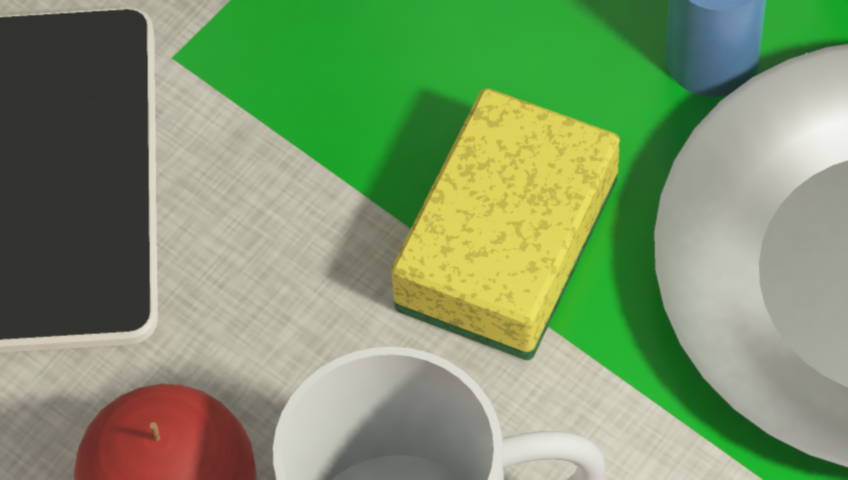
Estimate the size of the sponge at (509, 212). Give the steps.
Physical span ≈ 9.3 cm
Opposite edges: (453, 332), (556, 113)
Span in the image = √((556 - 453)² + (332 - 113)²) = 242 px
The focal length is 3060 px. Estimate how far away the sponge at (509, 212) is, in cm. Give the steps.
Depth = focal length · physical span / span in the image = 3060 · 9.3 / 242 = 117.6 cm
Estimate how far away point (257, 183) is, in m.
1.200
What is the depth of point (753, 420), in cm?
111.8
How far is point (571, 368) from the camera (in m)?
1.156
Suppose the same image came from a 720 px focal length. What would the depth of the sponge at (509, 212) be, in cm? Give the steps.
Depth = focal length · physical span / span in the image = 720 · 9.3 / 242 = 27.7 cm
